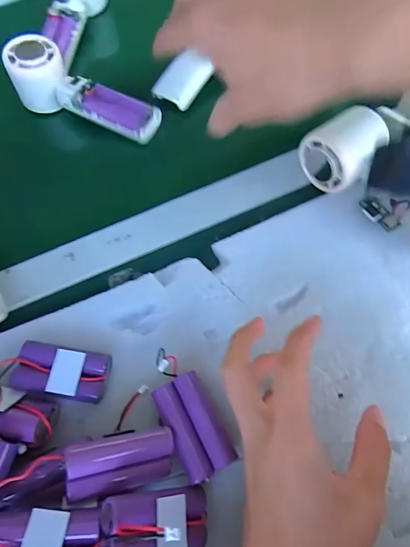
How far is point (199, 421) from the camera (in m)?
0.249
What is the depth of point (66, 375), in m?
0.261
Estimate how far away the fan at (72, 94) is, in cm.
39.1
